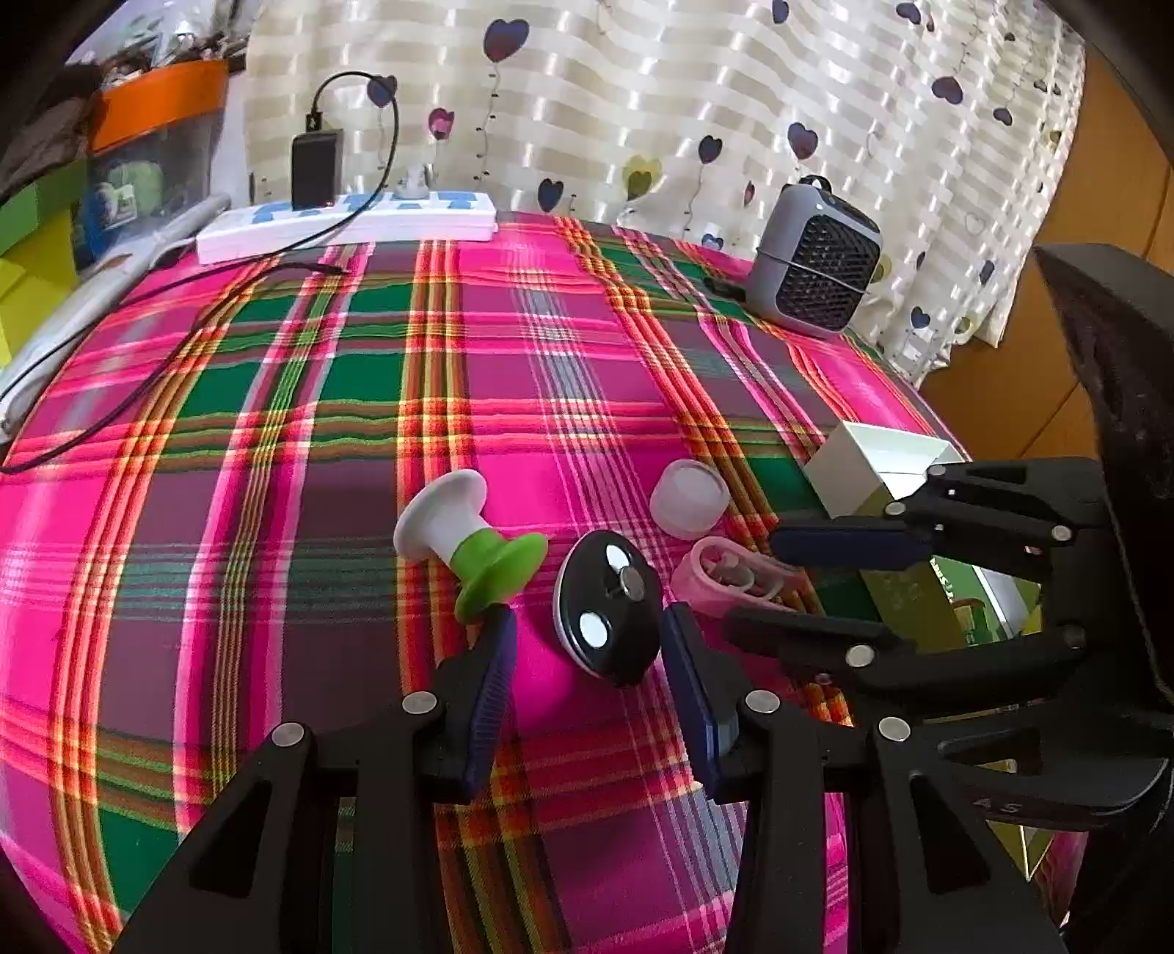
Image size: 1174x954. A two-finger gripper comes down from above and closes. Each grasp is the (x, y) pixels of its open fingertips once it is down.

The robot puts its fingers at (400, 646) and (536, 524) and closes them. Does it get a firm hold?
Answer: Yes

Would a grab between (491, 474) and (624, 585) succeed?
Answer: No

